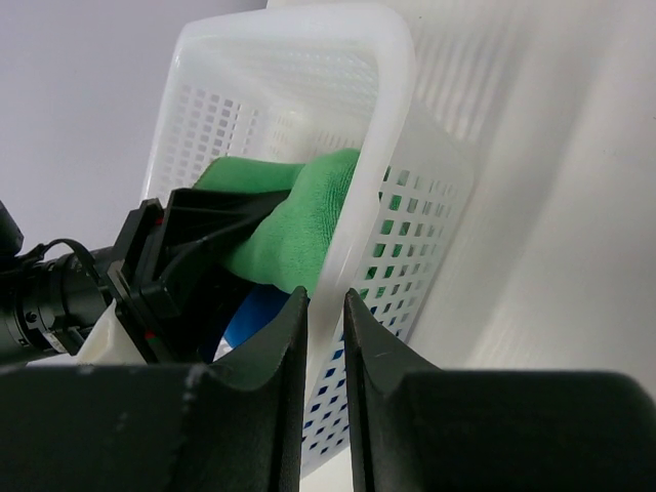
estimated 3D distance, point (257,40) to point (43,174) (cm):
37
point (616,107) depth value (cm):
18
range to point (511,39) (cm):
23
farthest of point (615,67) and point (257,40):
point (257,40)
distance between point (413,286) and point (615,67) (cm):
14
